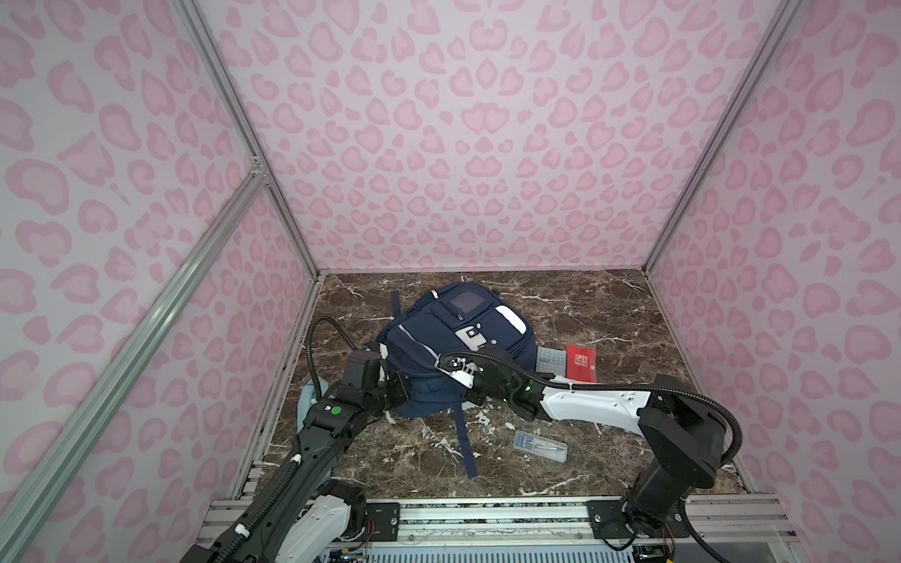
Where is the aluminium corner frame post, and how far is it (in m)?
(238, 113), 0.833 m
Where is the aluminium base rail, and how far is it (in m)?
(420, 520), 0.761 m
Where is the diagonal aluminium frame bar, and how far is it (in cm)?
(255, 175), 91.6 cm
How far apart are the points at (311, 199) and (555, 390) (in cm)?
89.2
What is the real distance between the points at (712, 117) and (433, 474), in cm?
110.6
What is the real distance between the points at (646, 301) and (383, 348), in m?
0.860
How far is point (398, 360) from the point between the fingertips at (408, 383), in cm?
8.0
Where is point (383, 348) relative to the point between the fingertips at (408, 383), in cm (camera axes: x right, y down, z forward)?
-4.8, -8.6, -4.3
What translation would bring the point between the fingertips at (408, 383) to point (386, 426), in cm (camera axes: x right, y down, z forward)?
-6.5, 12.6, 6.5
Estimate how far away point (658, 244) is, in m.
1.170
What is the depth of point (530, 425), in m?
0.887
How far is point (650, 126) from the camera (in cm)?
90.3
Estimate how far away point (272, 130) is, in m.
0.897
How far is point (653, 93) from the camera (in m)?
0.844
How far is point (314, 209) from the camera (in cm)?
108.0
